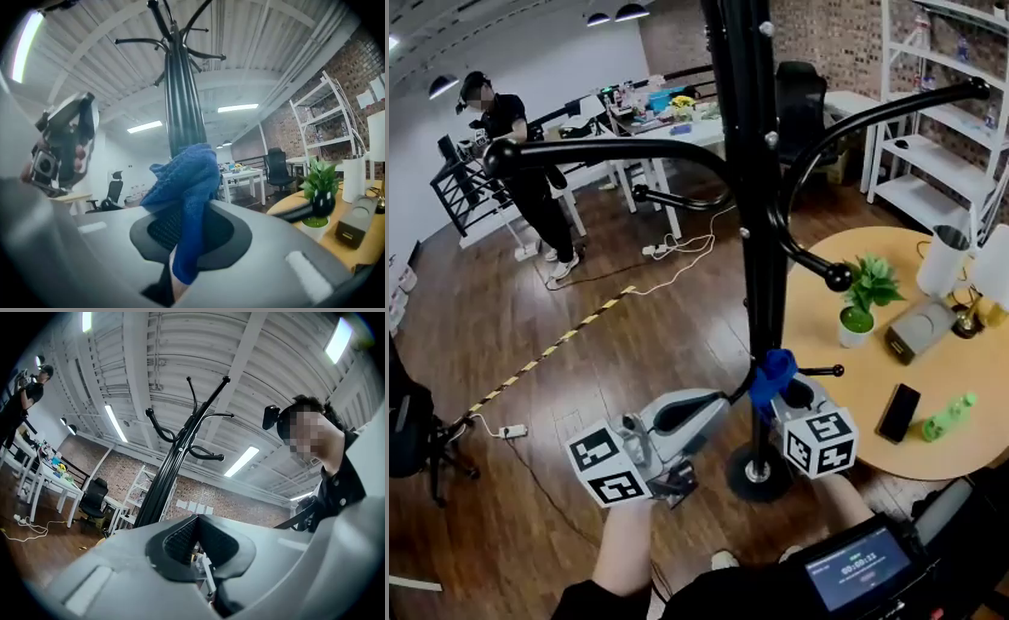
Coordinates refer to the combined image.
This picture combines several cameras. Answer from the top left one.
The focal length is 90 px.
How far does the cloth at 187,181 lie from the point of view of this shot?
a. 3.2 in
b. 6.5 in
a
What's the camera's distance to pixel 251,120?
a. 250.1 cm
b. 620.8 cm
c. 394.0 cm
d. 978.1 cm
c
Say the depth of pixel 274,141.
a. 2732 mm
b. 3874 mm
a
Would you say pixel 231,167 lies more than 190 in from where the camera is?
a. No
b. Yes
a
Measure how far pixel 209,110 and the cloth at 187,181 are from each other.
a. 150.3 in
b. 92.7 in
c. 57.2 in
a
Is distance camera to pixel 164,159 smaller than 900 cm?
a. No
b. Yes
b
